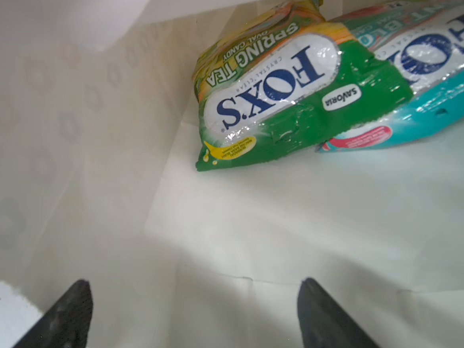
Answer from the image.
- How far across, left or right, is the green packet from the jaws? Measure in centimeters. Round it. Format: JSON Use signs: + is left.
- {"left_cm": -6}
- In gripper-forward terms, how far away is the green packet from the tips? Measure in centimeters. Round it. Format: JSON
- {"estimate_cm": 10}
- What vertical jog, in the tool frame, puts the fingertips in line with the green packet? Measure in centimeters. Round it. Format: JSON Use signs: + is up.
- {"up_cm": 4}
